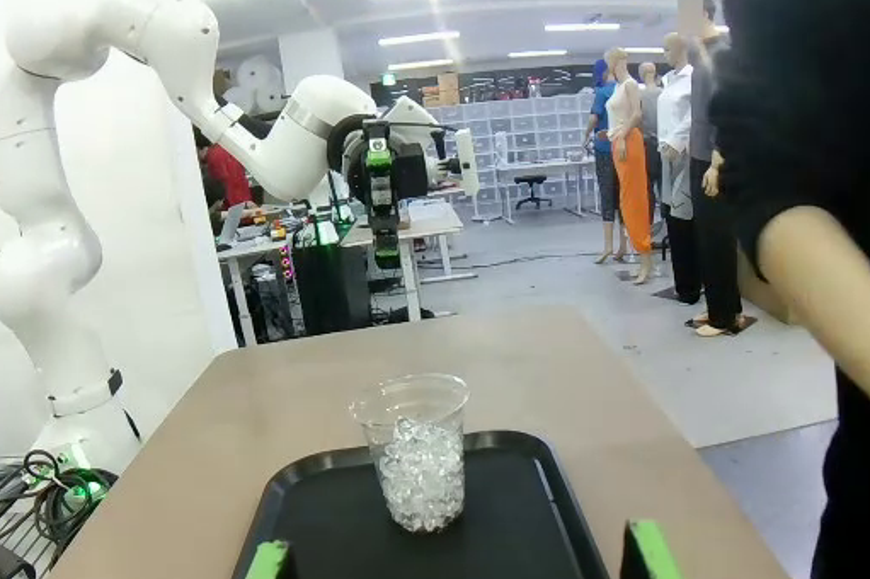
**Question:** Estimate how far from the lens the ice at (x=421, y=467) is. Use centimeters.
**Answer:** about 43.0 centimetres

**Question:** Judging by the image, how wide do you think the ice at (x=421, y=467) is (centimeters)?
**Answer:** about 6.0 centimetres

